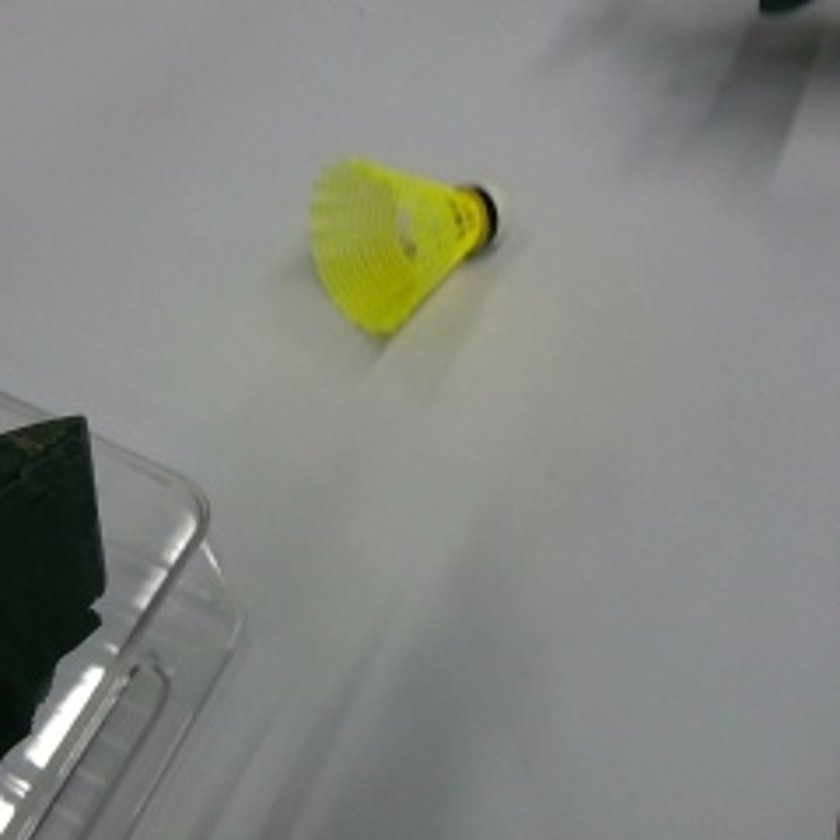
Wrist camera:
Q: Quick one: is the yellow shuttlecock under 3 cm wide?
(A) Yes
(B) No
A: B
